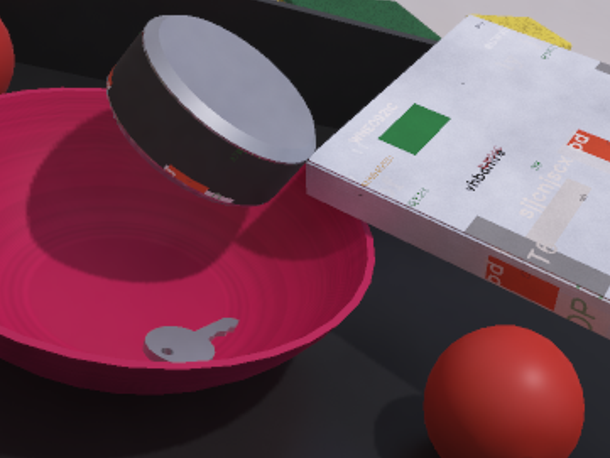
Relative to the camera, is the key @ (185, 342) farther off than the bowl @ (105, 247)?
no
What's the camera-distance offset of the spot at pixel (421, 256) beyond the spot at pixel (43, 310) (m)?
That's about 0.106 metres.
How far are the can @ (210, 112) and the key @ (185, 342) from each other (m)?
0.086 metres or so.
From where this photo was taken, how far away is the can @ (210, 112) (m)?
0.322 metres or so.
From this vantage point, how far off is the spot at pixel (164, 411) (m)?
I'd say 0.325 metres.
